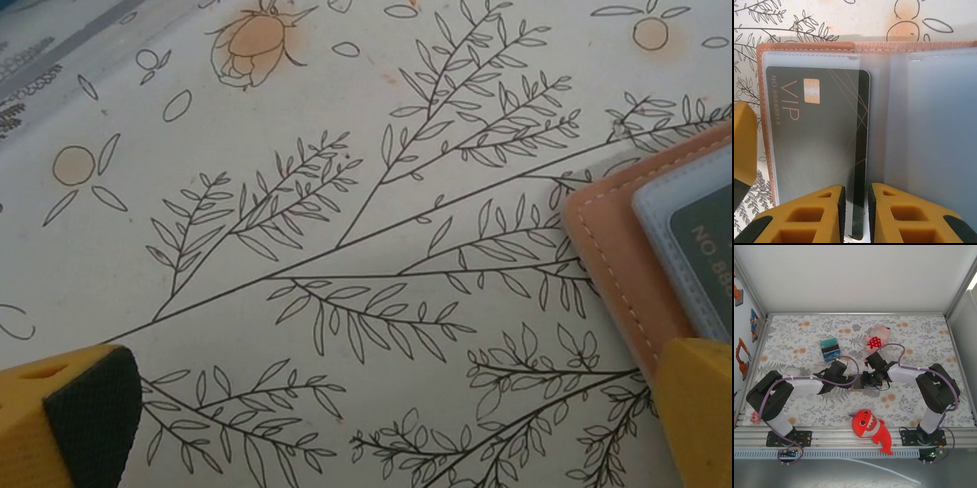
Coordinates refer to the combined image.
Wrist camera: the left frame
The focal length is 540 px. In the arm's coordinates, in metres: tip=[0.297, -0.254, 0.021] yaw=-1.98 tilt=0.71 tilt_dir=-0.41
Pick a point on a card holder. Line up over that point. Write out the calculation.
Card holder: pixel (612, 252)
Where the gripper would land: (395, 362)
Offset right in the picture ≈ 0.044 m
Offset up in the picture ≈ 0.021 m
Picture right, in the arm's axes = (cos(yaw), sin(yaw)) = (cos(-1.98), sin(-1.98)) = (-0.398, -0.917)
Picture up, in the arm's axes = (-sin(yaw), cos(yaw)) = (0.917, -0.398)
Move = offset right × picture right + offset up × picture up = 0.044 × (-0.398, -0.917) + 0.021 × (0.917, -0.398) = (0.002, -0.049) m
Target = tip + move = (0.297, -0.254) + (0.002, -0.049) = (0.299, -0.303) m
Distance to move = √(0.002² + (-0.049)²) = 0.049 m
Already lined up (within 0.02 m)? 0.049 ≥ 0.02, so no
